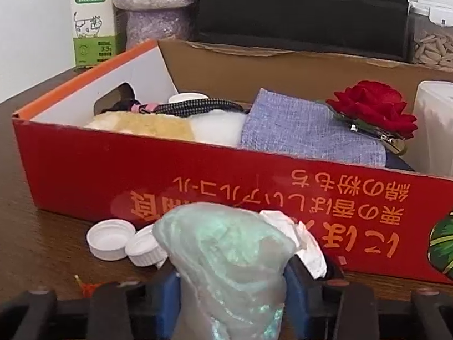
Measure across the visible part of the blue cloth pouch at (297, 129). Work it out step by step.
Actual size ≈ 9.8 cm
Edges: (245, 117), (386, 149)
Size in the image = √((386 - 245)² + (149 - 117)²) = 145 px
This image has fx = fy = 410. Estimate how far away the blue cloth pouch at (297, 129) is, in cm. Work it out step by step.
Distance = focal length · actual size / size in the image = 410 · 9.8 / 145 = 27.7 cm
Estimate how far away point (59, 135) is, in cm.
23.0
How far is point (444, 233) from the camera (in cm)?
19.4
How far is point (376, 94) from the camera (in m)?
0.261
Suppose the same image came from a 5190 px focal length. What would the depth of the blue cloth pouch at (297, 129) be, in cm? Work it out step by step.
Distance = focal length · actual size / size in the image = 5190 · 9.8 / 145 = 350.8 cm
